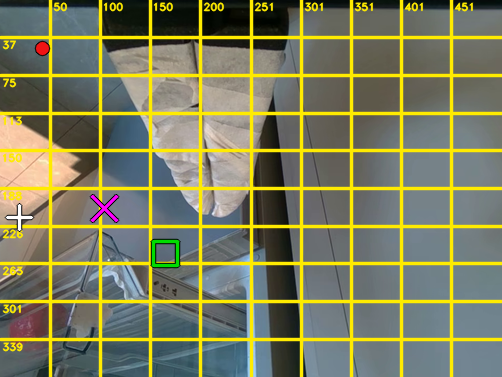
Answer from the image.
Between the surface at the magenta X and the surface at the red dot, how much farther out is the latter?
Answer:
About 0.199 m.
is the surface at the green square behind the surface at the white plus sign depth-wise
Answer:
No.
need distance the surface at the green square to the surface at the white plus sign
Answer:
About 1.555 m.
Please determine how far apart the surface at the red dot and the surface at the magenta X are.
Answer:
About 0.624 m.
